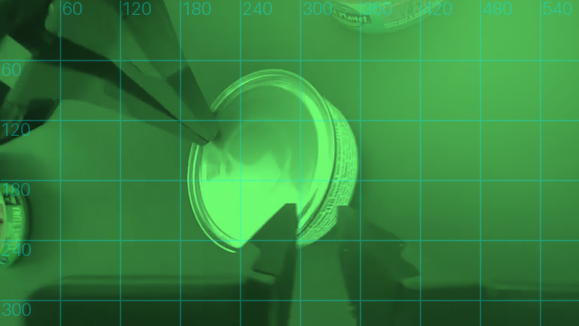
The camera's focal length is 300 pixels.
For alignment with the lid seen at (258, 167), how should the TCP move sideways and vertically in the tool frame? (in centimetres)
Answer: left by 2.7; up by 0.3
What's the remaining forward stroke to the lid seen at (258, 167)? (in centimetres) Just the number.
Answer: 3.8
